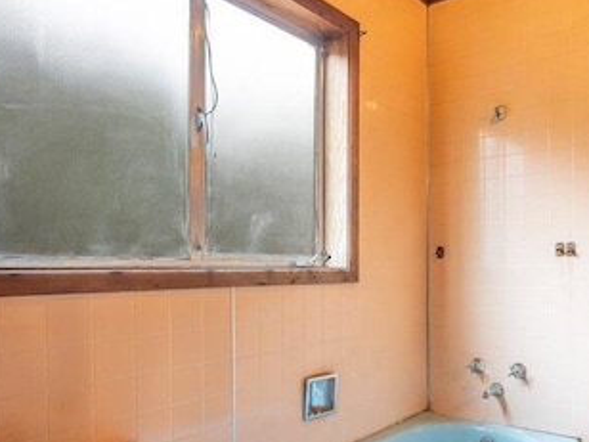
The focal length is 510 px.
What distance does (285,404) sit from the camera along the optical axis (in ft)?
5.96

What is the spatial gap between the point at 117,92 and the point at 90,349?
2.36ft

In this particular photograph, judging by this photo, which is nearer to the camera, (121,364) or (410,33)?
(121,364)

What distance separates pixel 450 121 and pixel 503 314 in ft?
3.23

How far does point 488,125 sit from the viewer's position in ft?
7.57

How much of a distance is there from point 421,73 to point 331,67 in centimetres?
60

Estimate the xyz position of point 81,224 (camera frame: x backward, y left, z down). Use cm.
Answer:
(-152, 54, 2)

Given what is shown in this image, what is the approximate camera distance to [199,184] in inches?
68.7

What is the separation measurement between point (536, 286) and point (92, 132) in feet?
5.82

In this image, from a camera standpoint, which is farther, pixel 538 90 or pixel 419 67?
pixel 419 67

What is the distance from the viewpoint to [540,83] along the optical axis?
214 cm

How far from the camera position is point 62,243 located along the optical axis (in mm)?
1479

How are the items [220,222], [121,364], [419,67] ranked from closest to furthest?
[121,364]
[220,222]
[419,67]

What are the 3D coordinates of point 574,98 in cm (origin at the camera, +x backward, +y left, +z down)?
(-202, -121, -53)

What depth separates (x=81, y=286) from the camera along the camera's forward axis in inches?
54.8

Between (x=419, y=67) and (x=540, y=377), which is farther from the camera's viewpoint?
(x=419, y=67)

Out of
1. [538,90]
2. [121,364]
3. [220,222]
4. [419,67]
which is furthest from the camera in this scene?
[419,67]

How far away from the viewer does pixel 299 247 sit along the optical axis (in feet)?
6.78

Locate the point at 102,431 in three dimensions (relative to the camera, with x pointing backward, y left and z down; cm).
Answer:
(-141, 47, 54)

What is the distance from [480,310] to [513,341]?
209 mm

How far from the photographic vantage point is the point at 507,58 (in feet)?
7.41

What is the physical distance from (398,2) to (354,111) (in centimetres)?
70

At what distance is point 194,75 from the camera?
1.77m
